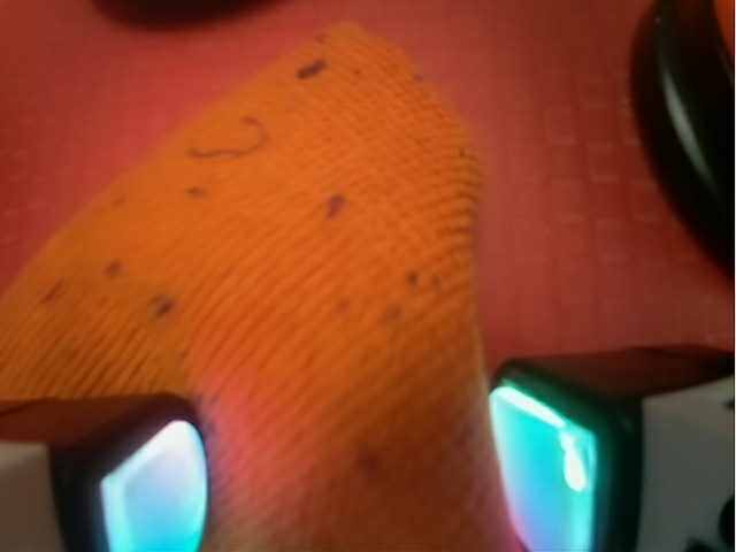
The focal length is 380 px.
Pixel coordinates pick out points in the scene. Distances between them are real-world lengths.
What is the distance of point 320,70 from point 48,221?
6.7 centimetres

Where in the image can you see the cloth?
[289,254]

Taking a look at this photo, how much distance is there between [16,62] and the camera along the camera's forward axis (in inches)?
3.28

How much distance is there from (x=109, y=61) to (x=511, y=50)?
91 mm

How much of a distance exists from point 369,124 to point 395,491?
6.8 cm

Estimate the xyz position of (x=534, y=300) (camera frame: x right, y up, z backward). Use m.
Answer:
(0.035, -0.004, -0.071)

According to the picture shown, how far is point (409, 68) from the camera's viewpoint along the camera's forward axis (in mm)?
79

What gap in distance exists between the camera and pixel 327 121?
77 millimetres

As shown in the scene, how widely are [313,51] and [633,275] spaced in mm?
80

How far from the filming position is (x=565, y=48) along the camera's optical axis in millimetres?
77

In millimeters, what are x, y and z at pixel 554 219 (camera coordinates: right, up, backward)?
(40, 12, -73)

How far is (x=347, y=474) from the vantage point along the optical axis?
0.199ft

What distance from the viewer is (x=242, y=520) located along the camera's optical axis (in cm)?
6.1

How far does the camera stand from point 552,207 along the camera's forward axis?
0.241ft

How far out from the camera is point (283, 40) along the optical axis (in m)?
0.081
